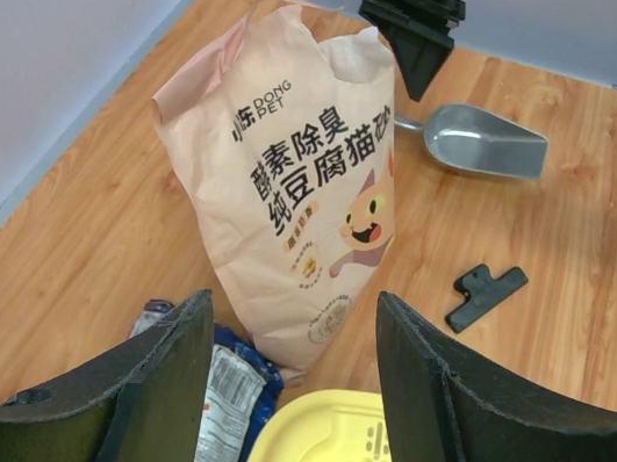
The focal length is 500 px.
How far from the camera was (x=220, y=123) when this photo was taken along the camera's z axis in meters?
0.299

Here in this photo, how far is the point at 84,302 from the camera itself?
521 mm

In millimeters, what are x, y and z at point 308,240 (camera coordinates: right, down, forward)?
(0, 8, 386)

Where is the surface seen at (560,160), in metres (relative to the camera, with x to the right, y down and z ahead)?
(0.305, -0.085, 0.613)

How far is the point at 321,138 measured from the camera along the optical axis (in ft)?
1.205

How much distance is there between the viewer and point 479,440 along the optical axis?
67mm

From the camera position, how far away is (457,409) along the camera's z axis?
0.077 meters

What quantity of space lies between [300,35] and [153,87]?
385 mm

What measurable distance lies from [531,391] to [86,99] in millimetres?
711

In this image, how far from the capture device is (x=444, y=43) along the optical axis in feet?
1.653

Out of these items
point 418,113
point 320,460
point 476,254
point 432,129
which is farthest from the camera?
point 418,113

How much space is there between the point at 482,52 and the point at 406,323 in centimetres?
76.2

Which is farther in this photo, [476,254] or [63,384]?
[476,254]

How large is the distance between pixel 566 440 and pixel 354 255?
0.394 meters

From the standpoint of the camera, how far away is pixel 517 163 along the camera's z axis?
1.907 feet

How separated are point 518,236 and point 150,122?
18.52 inches

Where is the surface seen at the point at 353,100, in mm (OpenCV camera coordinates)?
(34, -98, 381)

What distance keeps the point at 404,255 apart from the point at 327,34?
0.372 metres

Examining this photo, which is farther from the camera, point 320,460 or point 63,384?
point 320,460

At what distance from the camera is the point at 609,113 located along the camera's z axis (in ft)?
2.135

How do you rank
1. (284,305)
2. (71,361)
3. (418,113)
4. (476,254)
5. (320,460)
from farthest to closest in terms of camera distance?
1. (418,113)
2. (476,254)
3. (71,361)
4. (284,305)
5. (320,460)

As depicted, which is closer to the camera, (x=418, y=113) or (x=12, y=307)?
(x=12, y=307)

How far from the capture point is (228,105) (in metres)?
0.307
